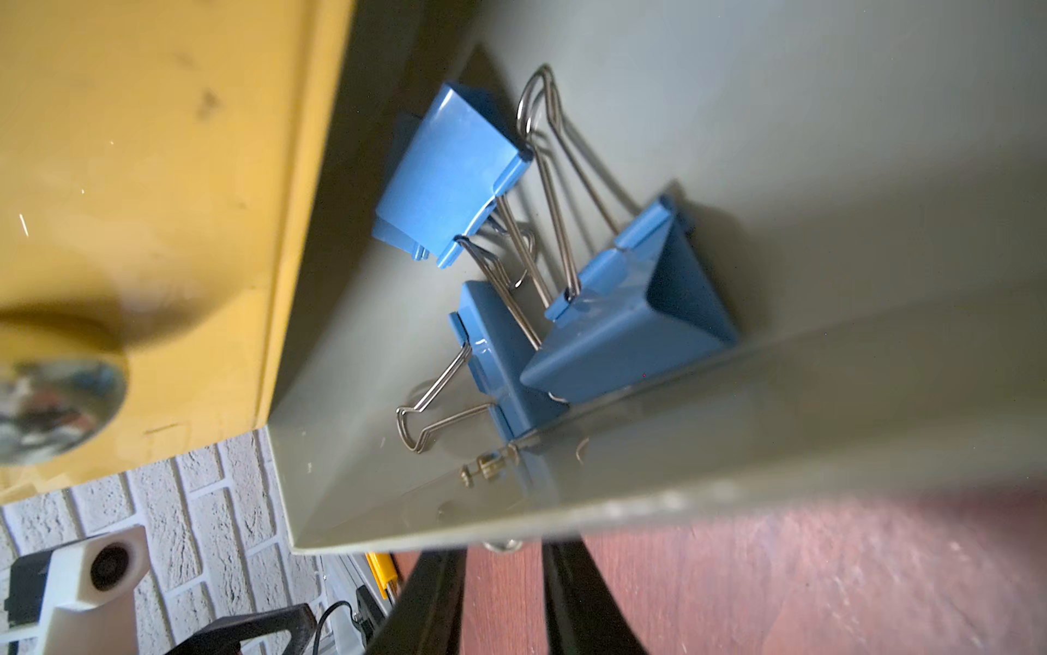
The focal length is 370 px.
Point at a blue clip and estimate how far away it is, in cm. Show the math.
Pixel: (463, 162)
Opposite edges: (411, 139), (493, 203)
Apparent size = sqrt((493 - 411)^2 + (203 - 139)^2) = 104 px
Actual size: about 2.9 cm
Distance from the camera = focal length * actual size / apparent size = 370 * 2.9 / 104 = 10.3 cm
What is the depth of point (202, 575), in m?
0.516
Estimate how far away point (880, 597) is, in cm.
9.0
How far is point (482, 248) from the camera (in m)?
0.125
